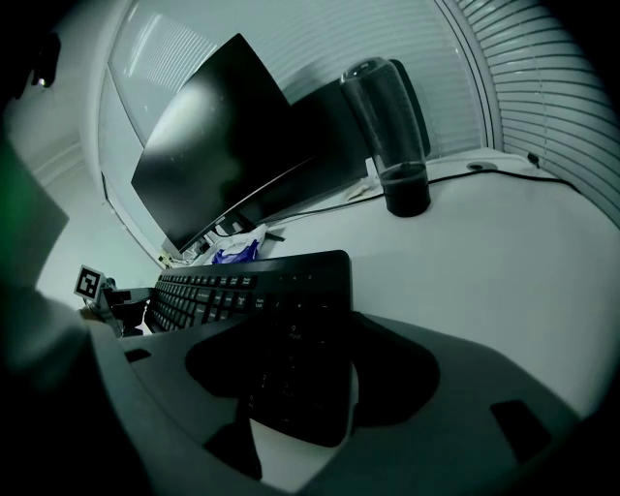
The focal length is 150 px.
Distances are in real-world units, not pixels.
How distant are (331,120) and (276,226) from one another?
31.4 centimetres

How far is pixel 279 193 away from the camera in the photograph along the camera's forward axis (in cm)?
45.4

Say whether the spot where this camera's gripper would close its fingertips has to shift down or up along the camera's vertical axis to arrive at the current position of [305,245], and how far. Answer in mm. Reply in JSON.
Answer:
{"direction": "up", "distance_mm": 46}

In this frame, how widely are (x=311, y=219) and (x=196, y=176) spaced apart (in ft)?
1.090

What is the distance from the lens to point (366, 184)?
0.322m

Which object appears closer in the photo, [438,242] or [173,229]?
[438,242]

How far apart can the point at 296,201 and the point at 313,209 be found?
0.346 feet

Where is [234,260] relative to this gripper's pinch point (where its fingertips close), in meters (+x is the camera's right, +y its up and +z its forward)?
(-0.170, 0.010, 0.215)

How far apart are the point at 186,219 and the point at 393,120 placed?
571 millimetres

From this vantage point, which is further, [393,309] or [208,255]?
[208,255]

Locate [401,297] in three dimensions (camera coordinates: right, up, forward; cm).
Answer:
(8.9, -5.5, 12.4)

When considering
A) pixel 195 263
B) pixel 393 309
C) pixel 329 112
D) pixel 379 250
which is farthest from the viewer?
pixel 195 263

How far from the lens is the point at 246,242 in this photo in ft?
1.149

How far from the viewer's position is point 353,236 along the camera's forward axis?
0.227 meters

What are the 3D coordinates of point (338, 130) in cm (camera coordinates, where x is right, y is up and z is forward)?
(6.8, 26.5, 29.5)

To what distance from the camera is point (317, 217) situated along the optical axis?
33.9 cm

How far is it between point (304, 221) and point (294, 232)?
38 millimetres

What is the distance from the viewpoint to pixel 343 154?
1.097 ft

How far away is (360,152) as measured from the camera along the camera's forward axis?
0.320m

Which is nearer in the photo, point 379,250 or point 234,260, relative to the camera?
point 379,250

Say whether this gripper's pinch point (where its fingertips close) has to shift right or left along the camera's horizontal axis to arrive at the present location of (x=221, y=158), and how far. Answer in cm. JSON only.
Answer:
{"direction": "left", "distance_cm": 20.3}

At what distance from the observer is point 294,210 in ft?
1.454

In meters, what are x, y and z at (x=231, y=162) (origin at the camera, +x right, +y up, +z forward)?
(-0.185, 0.187, 0.294)

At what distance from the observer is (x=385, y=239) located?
0.620ft

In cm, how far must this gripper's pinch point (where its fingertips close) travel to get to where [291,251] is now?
18.5

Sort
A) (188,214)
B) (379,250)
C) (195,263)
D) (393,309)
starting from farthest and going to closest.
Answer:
1. (195,263)
2. (188,214)
3. (379,250)
4. (393,309)

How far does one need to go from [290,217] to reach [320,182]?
0.133 metres
